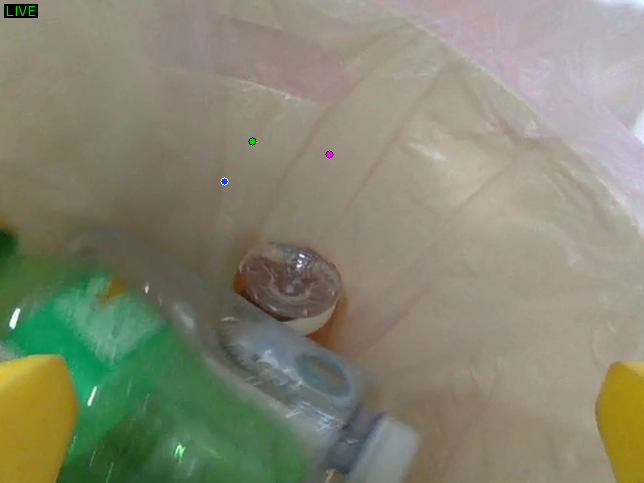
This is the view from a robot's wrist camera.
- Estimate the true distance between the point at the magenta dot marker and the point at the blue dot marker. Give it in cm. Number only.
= 5.2
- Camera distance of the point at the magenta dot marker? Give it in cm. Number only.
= 24.1
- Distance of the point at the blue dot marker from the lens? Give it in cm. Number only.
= 25.1
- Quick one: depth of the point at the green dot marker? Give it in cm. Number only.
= 23.4
